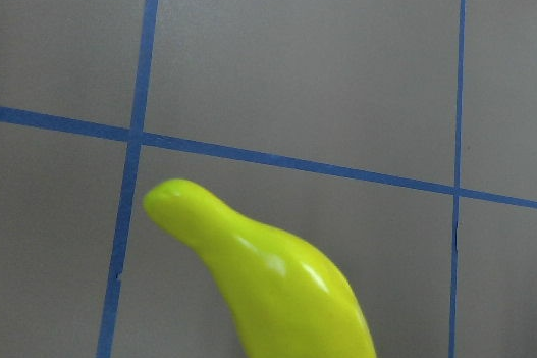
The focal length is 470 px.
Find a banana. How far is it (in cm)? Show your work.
Pixel: (302, 328)
Edge pixels: (230, 309), (319, 251)
Apparent span = √((319 − 230)² + (309 − 251)²) = 106 px
Actual span ≈ 2.9 cm
Distance from the camera = focal length × actual span / apparent span = 470 × 2.9 / 106 = 12.9 cm
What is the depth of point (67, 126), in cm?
33.1
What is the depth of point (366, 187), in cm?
49.0
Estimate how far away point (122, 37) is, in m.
0.36
